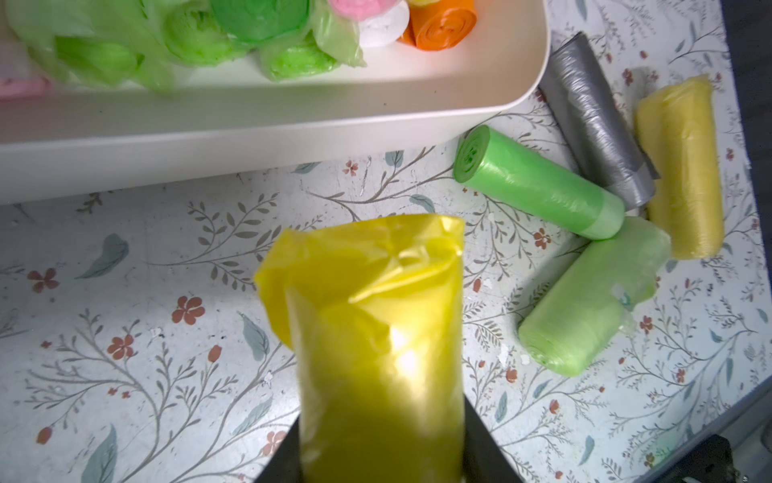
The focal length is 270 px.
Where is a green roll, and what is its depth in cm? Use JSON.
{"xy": [499, 168], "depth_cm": 19.0}
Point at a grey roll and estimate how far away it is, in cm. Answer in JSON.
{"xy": [615, 165], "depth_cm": 22.9}
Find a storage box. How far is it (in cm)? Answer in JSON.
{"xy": [84, 139], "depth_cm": 8.9}
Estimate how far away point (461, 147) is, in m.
0.215
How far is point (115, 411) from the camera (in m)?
0.149
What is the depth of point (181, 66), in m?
0.159
